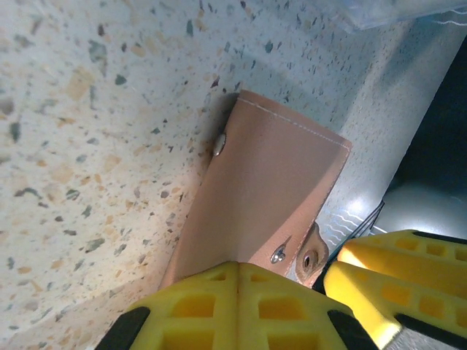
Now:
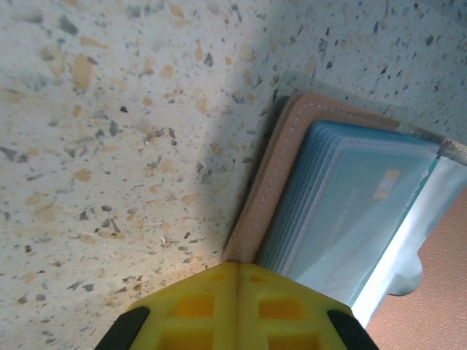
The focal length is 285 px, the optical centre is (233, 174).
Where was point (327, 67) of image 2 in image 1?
[118, 83]
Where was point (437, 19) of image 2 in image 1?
[273, 23]
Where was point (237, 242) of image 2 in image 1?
moved
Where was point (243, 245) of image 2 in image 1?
moved
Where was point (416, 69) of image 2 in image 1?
[259, 80]
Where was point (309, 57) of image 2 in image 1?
[74, 69]
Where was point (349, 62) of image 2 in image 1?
[155, 74]
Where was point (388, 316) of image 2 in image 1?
hidden
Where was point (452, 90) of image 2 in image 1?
[304, 100]
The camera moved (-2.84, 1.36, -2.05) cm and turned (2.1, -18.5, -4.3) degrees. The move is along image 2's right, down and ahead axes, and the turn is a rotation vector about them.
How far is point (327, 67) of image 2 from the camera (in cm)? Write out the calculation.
Same point in image 1: (118, 83)
Lens distortion: small
Corrected for the turn = (118, 83) rotated by (-2.1, 18.5, 4.3) degrees = (222, 96)
Shift in x = 222 - 327 = -105 px
Pixels from centre = 222 - 233 = -11 px
Depth = (focal length * move right - pixels from centre * move ahead) / shift = (285 * (-2.84) - (-11) * (-2.05)) / (-105) = (-809.4 - 22.55) / (-105) = -831.95 / (-105) = 7.9 cm
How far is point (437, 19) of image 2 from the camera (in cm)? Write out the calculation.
Same point in image 1: (273, 23)
Lens distortion: small
Corrected for the turn = (273, 23) rotated by (-2.1, 18.5, 4.3) degrees = (386, 28)
Shift in x = 386 - 437 = -51 px
Pixels from centre = 386 - 233 = 153 px
Depth = (focal length * move right - pixels from centre * move ahead) / shift = (285 * (-2.84) - 153 * (-2.05)) / (-51) = (-809.4 - (-313.65)) / (-51) = -495.75 / (-51) = 9.7 cm
